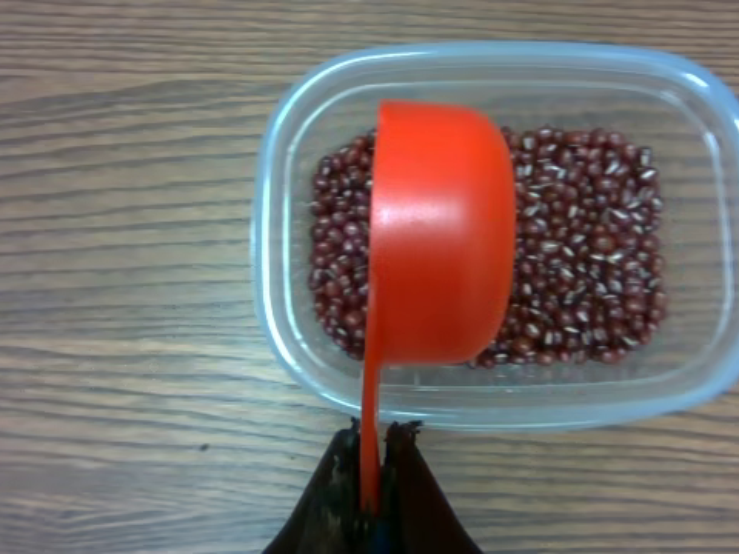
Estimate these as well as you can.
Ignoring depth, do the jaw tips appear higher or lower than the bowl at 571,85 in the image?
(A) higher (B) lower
B
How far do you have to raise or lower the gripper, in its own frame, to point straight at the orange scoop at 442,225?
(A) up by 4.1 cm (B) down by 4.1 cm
A
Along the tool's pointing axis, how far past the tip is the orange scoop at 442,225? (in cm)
1.7 cm
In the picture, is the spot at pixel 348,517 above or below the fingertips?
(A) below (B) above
A
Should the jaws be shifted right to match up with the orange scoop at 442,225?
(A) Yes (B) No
A
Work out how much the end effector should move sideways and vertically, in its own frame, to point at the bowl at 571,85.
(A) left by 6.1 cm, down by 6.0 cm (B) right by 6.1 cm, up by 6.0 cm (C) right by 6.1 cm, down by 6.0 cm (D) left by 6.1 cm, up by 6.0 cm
B
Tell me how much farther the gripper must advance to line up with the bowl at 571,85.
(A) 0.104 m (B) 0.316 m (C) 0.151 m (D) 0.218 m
A
